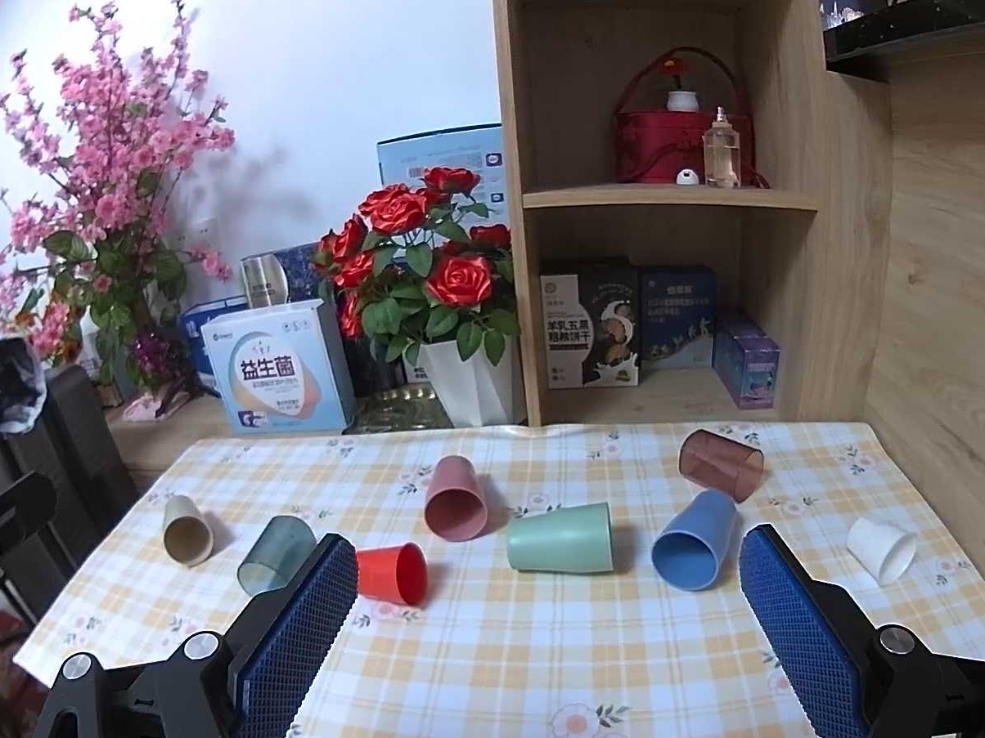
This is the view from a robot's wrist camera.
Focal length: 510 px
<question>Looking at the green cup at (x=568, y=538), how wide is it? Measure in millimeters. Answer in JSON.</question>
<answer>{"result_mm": 64}</answer>
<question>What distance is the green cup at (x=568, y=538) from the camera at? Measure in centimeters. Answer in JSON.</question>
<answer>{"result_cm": 48.1}</answer>
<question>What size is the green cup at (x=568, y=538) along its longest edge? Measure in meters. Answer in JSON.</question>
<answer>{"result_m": 0.104}</answer>
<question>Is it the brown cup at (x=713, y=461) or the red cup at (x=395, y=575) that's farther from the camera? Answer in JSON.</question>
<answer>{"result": "brown cup"}</answer>
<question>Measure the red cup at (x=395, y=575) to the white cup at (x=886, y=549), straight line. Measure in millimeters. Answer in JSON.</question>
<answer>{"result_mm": 489}</answer>
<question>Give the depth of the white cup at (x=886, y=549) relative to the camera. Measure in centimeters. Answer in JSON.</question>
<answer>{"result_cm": 41.3}</answer>
